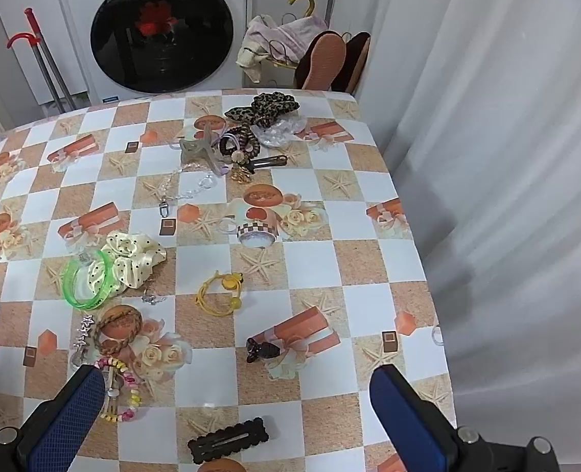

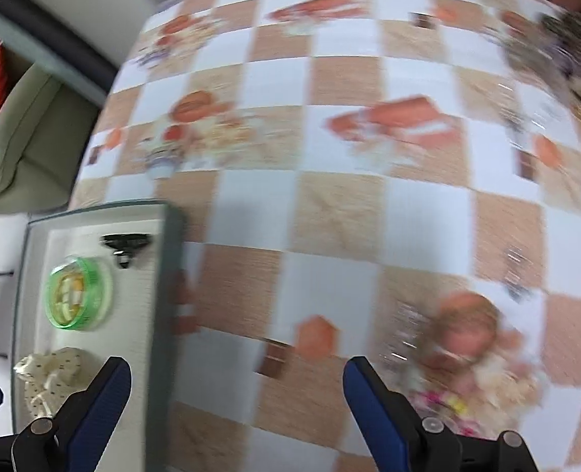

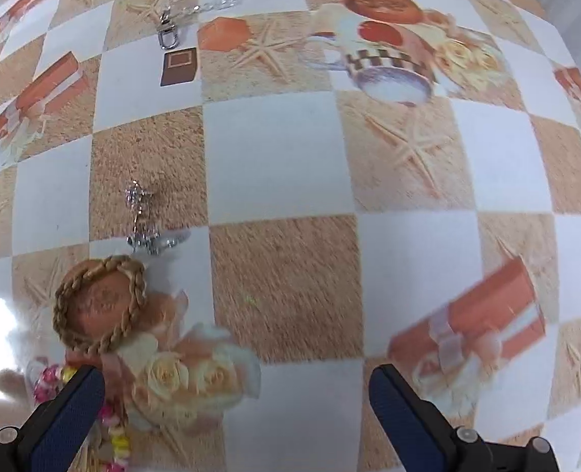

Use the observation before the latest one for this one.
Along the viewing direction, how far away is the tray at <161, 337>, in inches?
Around 8.3 in.
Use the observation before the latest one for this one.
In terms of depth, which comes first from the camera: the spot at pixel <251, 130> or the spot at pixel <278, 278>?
The spot at pixel <278, 278> sits closer.
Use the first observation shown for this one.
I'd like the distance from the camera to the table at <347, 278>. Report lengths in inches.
Somewhere near 15.5 in.
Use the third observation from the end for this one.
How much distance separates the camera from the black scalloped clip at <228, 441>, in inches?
That's 10.5 in.
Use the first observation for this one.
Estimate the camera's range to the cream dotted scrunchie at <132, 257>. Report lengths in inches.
12.5 in or so.
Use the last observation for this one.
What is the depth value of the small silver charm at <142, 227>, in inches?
The small silver charm at <142, 227> sits about 5.6 in away.
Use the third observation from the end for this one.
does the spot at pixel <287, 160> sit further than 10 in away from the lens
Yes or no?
Yes.
